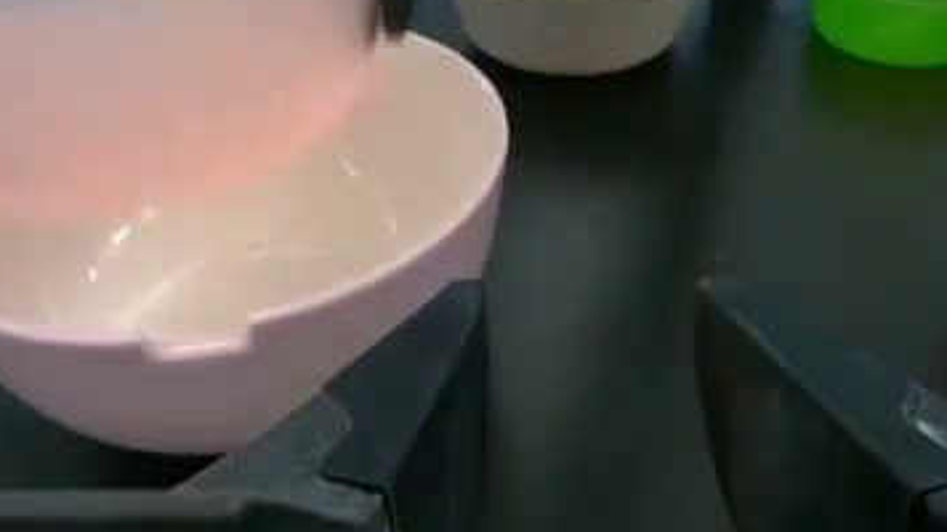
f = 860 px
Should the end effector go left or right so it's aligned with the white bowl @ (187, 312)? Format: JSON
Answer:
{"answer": "left"}
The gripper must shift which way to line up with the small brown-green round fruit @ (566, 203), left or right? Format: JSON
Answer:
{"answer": null}
